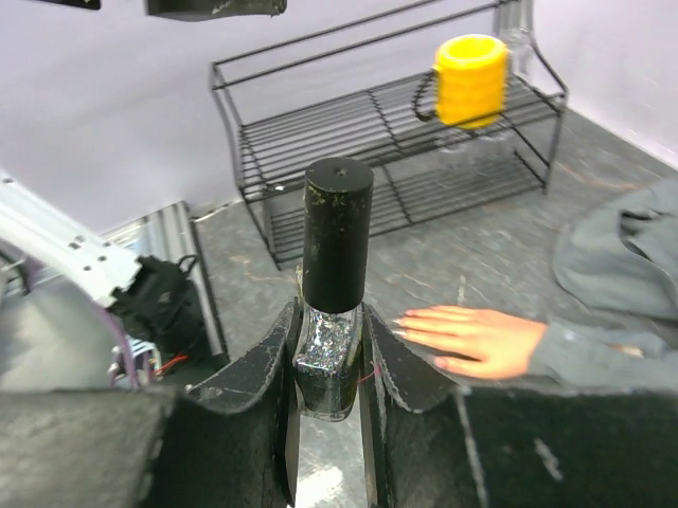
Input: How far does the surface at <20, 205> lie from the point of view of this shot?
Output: ~40.4 cm
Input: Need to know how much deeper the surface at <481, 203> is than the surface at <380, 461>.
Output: ~54.6 cm
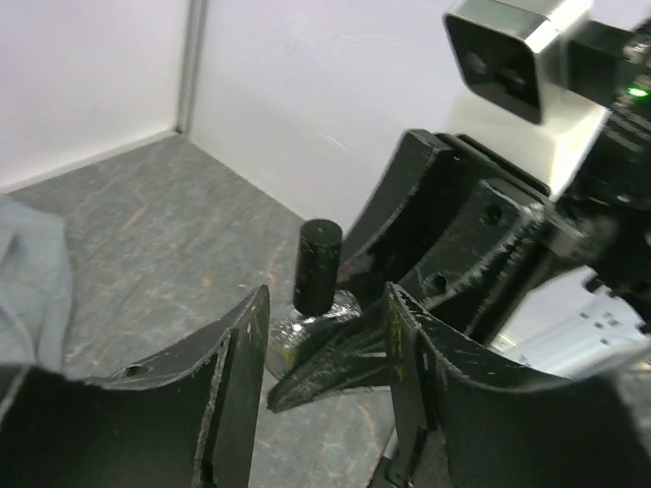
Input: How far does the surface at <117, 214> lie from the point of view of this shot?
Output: ~68.0 cm
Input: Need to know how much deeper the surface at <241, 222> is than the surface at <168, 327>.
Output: ~20.2 cm
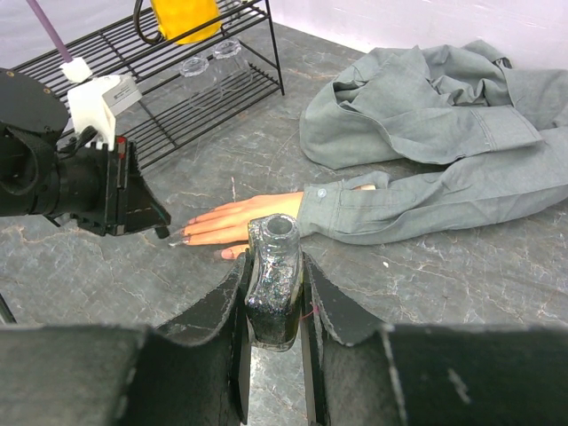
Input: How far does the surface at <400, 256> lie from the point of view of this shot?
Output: ~41.4 cm
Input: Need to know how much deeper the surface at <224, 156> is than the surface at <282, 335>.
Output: ~43.8 cm
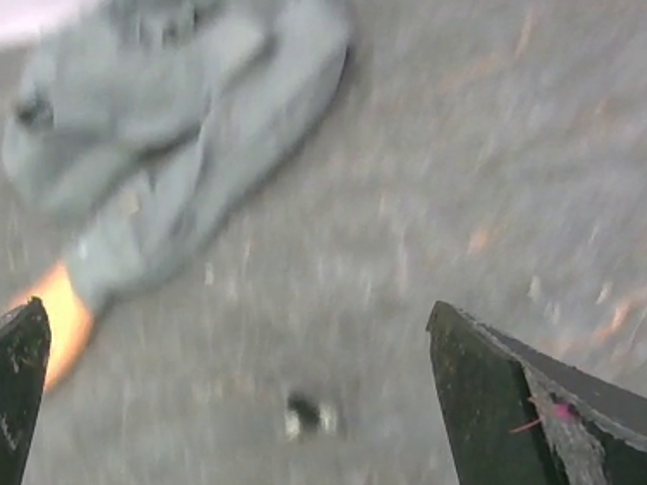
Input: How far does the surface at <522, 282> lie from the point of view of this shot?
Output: ~53.4 cm
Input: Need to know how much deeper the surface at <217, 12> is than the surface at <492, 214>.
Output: ~12.9 cm
